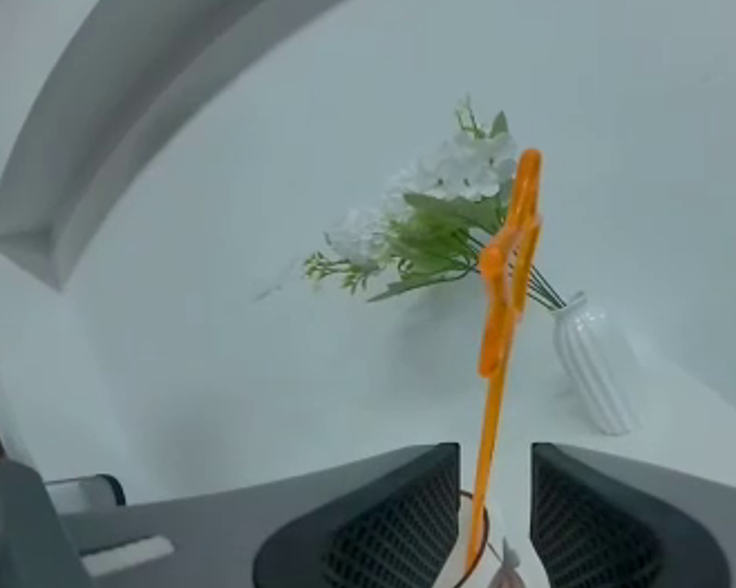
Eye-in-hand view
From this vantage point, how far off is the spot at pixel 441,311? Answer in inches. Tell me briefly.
Roughly 14.9 in.
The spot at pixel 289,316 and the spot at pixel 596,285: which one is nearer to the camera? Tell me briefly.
The spot at pixel 596,285, by the look of it.
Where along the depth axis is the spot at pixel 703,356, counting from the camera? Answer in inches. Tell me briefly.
Around 10.1 in.
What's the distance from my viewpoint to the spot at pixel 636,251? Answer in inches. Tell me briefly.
The spot at pixel 636,251 sits about 11.0 in away.
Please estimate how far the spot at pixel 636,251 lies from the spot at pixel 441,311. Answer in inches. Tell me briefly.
Approximately 9.1 in.
